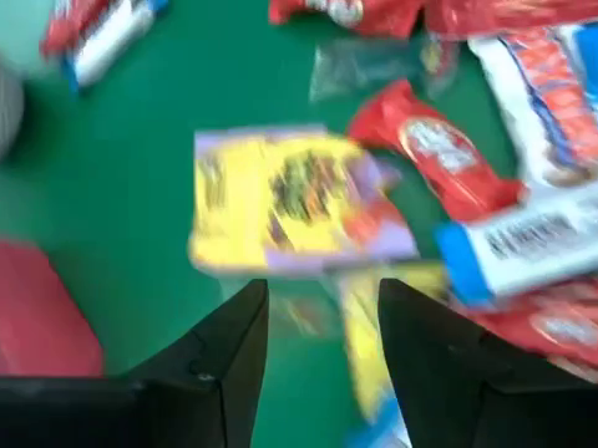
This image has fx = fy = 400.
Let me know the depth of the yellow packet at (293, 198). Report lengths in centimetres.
around 20.5 centimetres
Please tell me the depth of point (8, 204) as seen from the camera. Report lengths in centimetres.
around 29.4 centimetres
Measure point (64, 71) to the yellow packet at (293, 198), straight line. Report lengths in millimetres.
around 218 millimetres
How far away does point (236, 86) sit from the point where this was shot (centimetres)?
around 24.4 centimetres
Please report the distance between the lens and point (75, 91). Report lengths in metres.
around 0.285 metres
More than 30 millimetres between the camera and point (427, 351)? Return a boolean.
true
